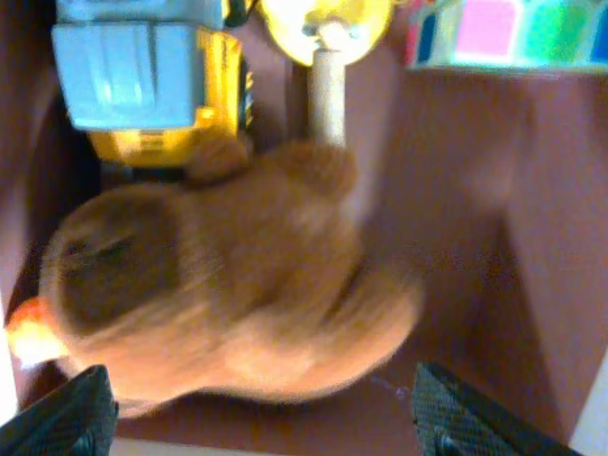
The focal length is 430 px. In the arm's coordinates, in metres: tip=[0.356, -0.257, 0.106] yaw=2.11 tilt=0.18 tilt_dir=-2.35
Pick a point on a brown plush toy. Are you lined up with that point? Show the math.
Brown plush toy: at (212, 293)
Spot straight below the gripper: (268, 334)
Offset right in the image ≈ -0.016 m
Offset up in the image ≈ 0.011 m
Image right, in the arm's axes = (cos(yaw), sin(yaw)) = (cos(2.11), sin(2.11)) = (-0.513, 0.858)
Image up, in the arm's axes = (-sin(yaw), cos(yaw)) = (-0.858, -0.513)
Move = offset right · image right + offset up · image up = -0.016 · (-0.513, 0.858) + 0.011 · (-0.858, -0.513) = (-0.001, -0.019) m
Target = tip + move = (0.356, -0.257) + (-0.001, -0.019) = (0.355, -0.276) m
Length of the move = √((-0.001)² + (-0.019)²) = 0.019 m
Lined up (within 0.02 m)? 0.019 < 0.02, so yes
